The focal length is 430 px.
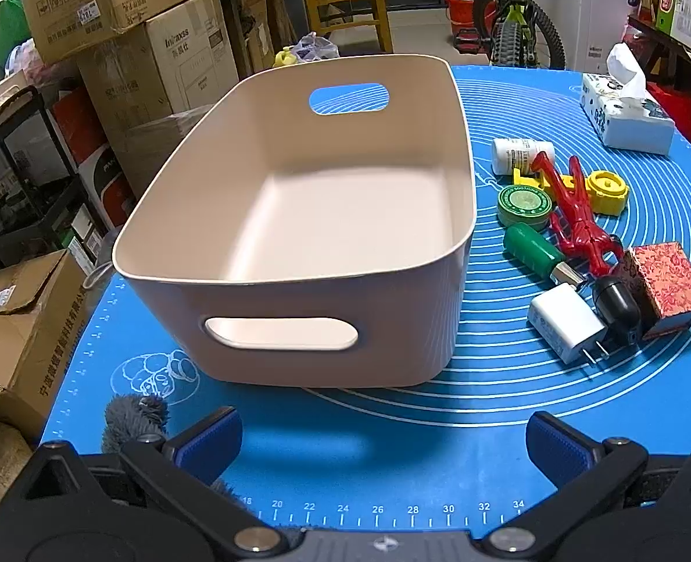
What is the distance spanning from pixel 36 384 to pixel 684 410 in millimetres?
1006

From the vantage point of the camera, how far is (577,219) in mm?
324

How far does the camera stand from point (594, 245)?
302 millimetres

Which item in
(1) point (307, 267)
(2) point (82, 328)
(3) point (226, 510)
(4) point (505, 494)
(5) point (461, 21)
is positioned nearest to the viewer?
(3) point (226, 510)

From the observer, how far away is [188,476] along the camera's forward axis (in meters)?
0.077

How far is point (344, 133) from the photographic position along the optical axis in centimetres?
44.1

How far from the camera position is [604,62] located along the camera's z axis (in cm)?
125.8

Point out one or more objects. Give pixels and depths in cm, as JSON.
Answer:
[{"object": "beige bin", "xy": [293, 233], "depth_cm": 39.9}]

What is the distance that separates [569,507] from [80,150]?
4.104 ft

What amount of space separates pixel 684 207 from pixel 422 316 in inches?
14.22

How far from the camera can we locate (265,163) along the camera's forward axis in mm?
450

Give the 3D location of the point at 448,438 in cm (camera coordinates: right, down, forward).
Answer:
(6.0, 9.4, 24.1)

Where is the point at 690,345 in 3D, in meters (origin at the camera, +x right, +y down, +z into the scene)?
(0.255, 0.045, 0.245)

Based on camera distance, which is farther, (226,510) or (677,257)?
(677,257)

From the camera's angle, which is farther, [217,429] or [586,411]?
[586,411]

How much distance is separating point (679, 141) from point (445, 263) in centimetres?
51.9

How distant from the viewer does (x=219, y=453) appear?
4.81 inches

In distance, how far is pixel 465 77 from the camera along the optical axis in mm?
622
